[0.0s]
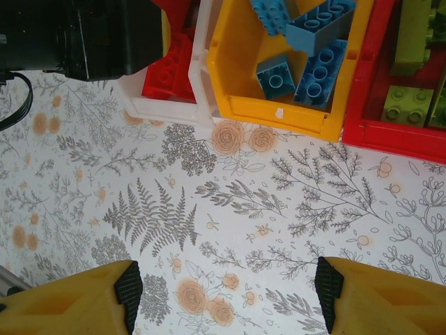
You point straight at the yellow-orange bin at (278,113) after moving 1.9 inches right and 0.5 inches up.
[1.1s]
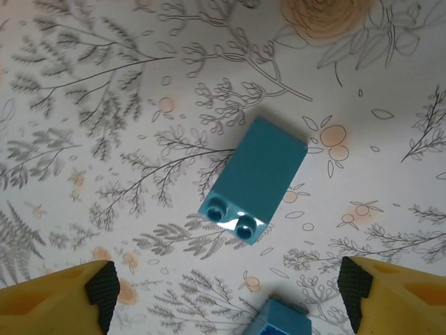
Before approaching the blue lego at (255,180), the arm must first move 0.5 inches right and 0.4 inches up.
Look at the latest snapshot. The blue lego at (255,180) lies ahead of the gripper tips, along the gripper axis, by 1.8 inches.
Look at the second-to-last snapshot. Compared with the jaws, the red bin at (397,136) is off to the right.
